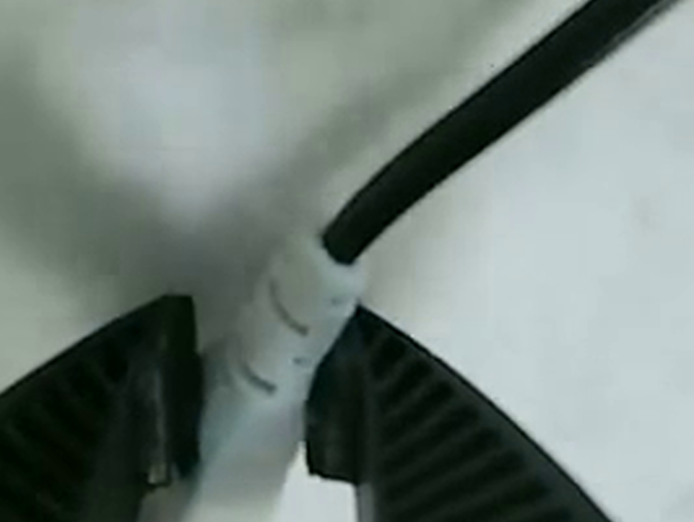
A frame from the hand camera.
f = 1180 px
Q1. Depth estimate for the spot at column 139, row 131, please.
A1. The depth is 0.106 m.

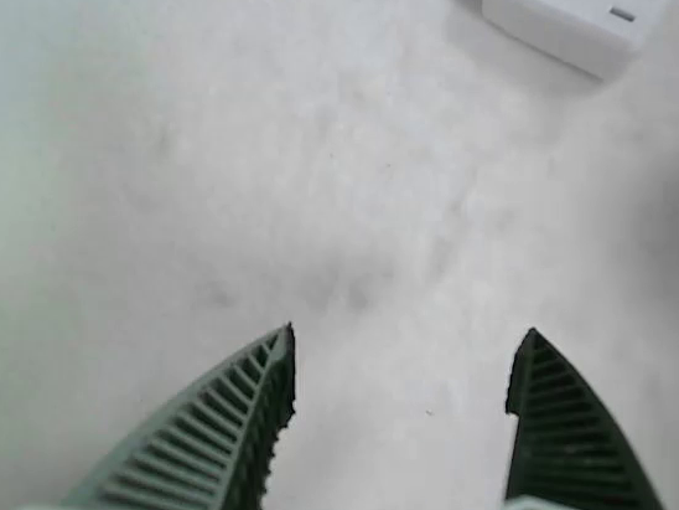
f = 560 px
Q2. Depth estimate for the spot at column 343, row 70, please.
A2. The depth is 0.164 m.

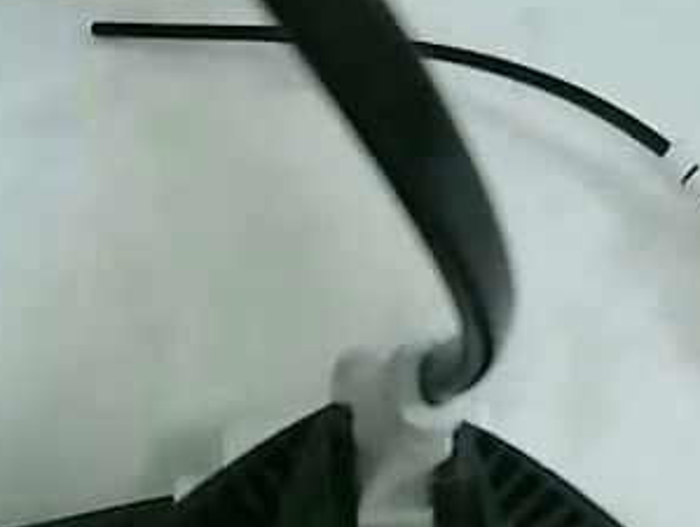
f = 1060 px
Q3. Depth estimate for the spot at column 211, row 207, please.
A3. The depth is 0.231 m.

